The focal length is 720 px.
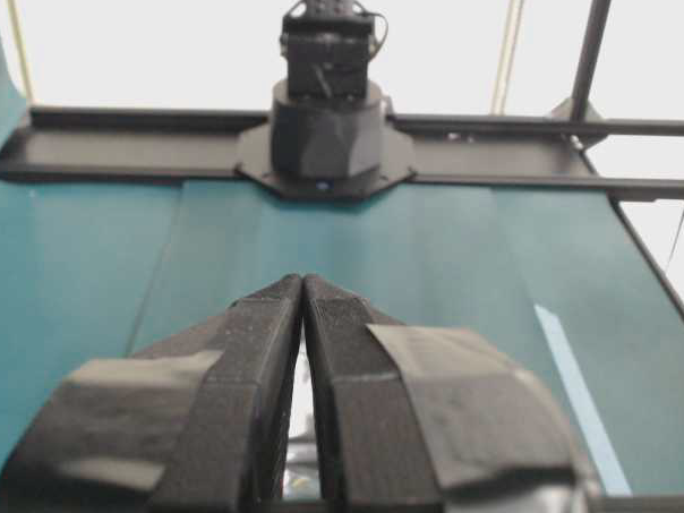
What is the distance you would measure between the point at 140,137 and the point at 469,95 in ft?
2.827

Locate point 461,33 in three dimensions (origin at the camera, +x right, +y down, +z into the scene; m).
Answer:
(0.239, -0.446, 1.446)

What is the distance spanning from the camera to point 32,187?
0.723 metres

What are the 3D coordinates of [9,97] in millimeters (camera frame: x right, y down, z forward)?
(-387, -185, 827)

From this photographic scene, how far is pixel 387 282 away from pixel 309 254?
0.077m

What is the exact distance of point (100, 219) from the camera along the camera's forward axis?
2.207 ft

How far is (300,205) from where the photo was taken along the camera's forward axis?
2.317ft

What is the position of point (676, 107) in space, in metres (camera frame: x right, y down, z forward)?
(0.663, -0.297, 1.442)

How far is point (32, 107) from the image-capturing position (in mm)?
880

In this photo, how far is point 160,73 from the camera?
1443 millimetres

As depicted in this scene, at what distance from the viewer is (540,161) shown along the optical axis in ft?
2.691

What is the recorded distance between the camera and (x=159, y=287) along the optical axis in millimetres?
582

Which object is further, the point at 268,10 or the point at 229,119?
the point at 268,10

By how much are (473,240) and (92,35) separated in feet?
3.462

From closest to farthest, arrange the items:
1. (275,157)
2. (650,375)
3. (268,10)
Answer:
(650,375)
(275,157)
(268,10)

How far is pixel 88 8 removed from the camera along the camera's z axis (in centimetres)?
138.3

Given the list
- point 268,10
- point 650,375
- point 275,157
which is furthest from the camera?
point 268,10

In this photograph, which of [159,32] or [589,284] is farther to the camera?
[159,32]

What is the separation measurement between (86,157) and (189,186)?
0.142 metres

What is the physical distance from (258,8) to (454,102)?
17.59 inches

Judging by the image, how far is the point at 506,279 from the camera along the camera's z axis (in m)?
0.612

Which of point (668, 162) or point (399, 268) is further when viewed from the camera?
point (668, 162)

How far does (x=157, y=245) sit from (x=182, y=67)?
35.13 inches
